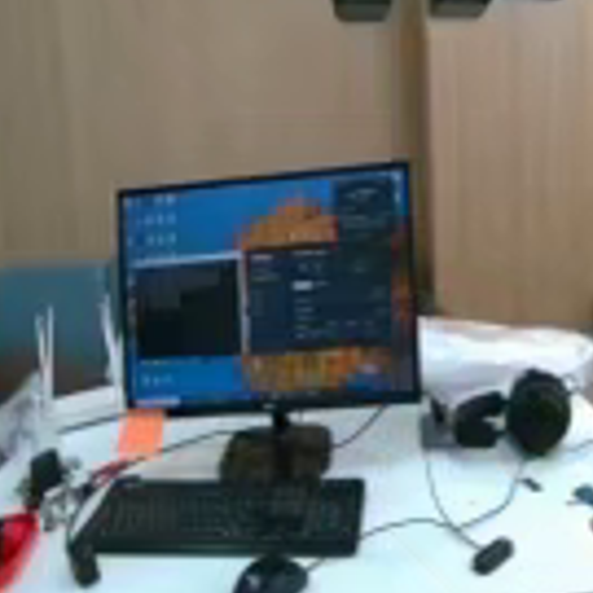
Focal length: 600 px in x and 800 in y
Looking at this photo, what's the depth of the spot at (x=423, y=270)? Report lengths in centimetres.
approximately 268.2 cm
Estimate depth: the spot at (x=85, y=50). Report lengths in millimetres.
approximately 2622 mm
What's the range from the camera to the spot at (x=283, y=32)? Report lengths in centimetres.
approximately 259.1 cm
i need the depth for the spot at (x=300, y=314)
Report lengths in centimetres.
approximately 107.3 cm
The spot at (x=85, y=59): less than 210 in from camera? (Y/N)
Y
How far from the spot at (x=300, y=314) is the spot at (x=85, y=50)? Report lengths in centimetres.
approximately 198.9 cm
